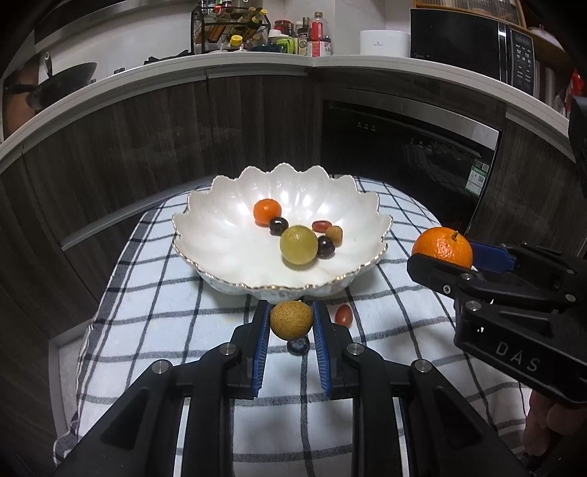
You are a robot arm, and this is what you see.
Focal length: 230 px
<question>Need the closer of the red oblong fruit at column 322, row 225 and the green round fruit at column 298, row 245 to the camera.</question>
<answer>green round fruit</answer>
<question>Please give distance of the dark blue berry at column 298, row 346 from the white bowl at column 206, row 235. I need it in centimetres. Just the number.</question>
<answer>20.1</answer>
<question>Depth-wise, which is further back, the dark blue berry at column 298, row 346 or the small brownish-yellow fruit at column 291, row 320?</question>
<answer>dark blue berry</answer>
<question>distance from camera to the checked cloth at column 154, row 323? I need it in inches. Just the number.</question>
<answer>8.6</answer>
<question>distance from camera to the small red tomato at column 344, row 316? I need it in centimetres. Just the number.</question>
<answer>22.0</answer>
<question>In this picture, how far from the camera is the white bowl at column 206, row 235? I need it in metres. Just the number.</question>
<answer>0.307</answer>
